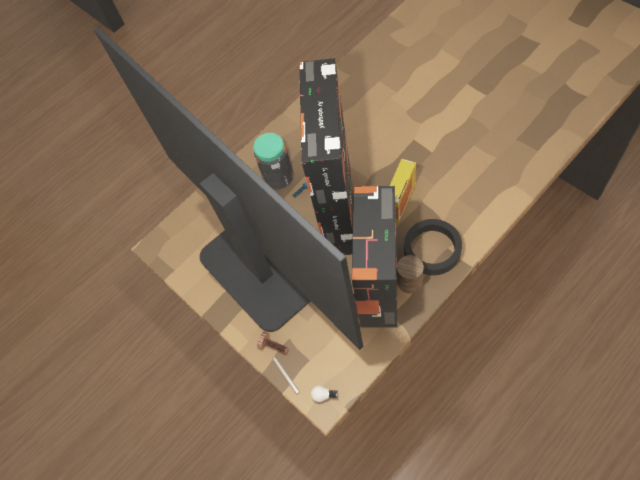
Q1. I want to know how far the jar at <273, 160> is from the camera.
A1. About 1.10 m.

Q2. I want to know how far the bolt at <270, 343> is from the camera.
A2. About 1.02 m.

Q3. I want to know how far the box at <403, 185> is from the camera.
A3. About 1.07 m.

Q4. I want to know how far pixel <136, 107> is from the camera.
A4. About 2.22 m.

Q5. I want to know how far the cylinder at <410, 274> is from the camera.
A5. About 1.00 m.

